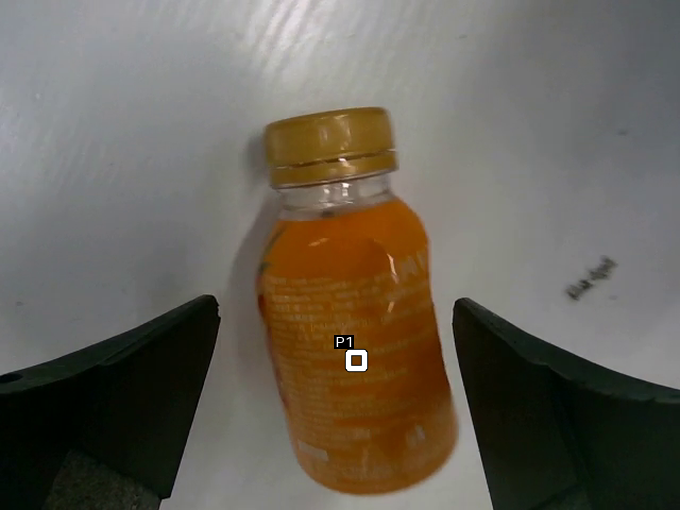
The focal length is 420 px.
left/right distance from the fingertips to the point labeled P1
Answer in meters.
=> right: 0.008 m
